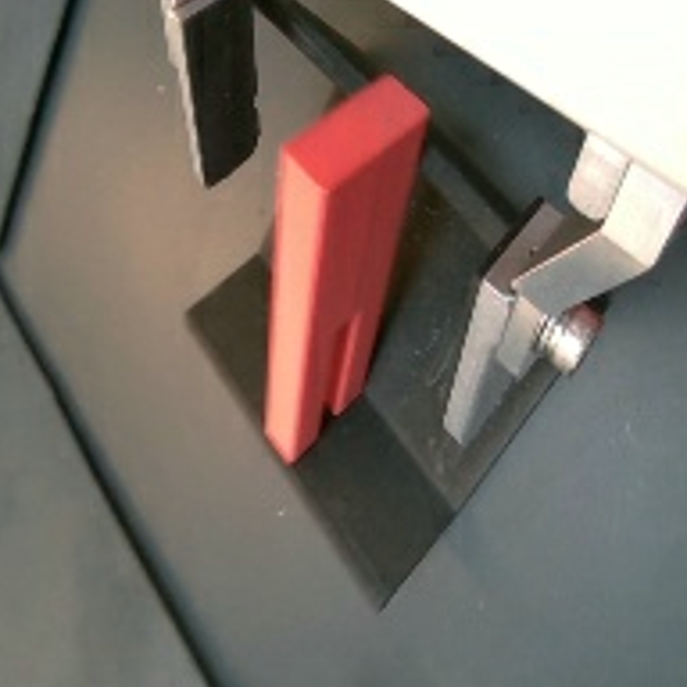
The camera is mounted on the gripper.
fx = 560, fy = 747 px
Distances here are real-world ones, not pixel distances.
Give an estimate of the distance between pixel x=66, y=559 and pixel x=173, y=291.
The Euclidean distance from pixel x=66, y=559 to pixel x=173, y=291 measures 128 millimeters.
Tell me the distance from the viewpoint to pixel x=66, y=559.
The range from the camera to pixel x=66, y=559 is 295 millimeters.
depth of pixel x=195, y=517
The picture puts pixel x=195, y=517 at a depth of 288 millimeters.
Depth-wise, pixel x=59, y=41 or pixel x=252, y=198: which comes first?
Out of pixel x=59, y=41 and pixel x=252, y=198, closest to the camera is pixel x=252, y=198.
